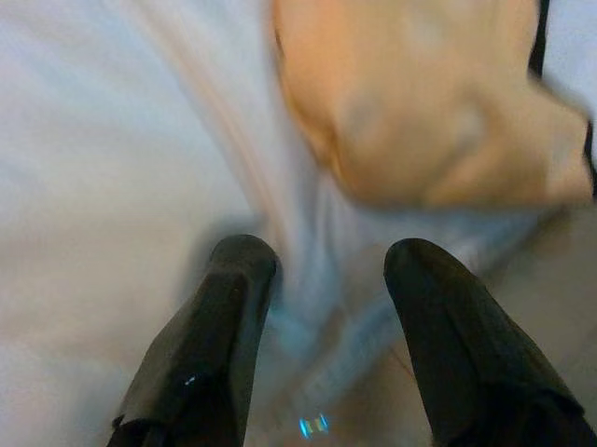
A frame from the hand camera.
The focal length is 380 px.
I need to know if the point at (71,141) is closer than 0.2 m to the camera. Yes.
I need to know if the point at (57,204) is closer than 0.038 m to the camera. No.
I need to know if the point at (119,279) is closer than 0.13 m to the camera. Yes.
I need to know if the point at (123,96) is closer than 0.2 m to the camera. Yes.
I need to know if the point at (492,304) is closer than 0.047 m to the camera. No.
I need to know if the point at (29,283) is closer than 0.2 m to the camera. Yes.
